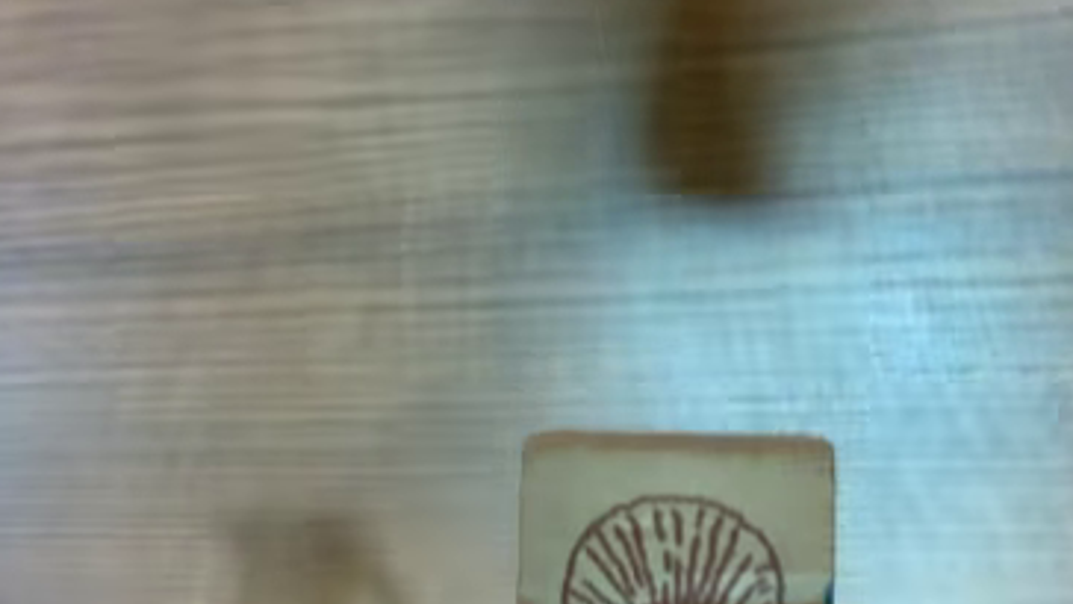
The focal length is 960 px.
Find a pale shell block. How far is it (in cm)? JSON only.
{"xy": [676, 522], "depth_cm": 9.0}
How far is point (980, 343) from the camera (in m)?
0.15
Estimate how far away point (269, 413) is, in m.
0.17
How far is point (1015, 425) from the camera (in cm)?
15.8
